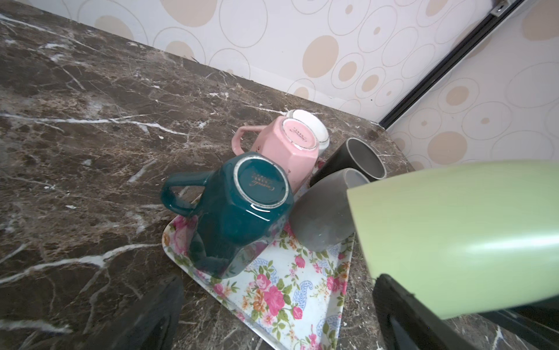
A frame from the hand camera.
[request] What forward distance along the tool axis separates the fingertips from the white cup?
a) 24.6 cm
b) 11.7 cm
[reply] a) 24.6 cm
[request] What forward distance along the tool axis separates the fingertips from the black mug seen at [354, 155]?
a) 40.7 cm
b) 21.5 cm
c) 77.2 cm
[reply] b) 21.5 cm
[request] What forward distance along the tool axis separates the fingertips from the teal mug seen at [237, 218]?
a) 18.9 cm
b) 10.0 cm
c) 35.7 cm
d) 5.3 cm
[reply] d) 5.3 cm
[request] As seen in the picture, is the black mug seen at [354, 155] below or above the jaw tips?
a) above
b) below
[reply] a) above
